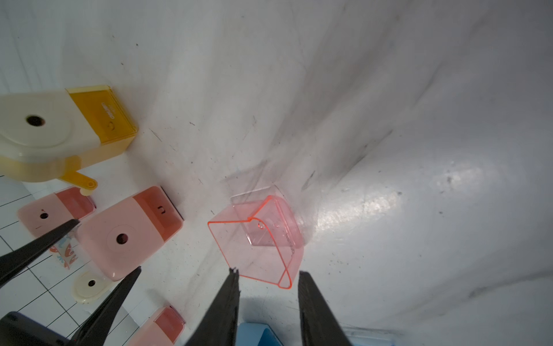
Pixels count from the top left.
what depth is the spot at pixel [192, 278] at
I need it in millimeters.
I'd say 274 mm.
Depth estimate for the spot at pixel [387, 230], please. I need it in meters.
The camera is 0.116 m from the spot at pixel [387, 230].
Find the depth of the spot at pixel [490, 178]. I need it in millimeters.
The spot at pixel [490, 178] sits about 85 mm away.
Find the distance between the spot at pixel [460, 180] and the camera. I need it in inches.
That's 3.6 in.
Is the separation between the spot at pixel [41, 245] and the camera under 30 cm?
yes
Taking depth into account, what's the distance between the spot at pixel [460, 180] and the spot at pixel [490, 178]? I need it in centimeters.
The distance is about 1.0 cm.
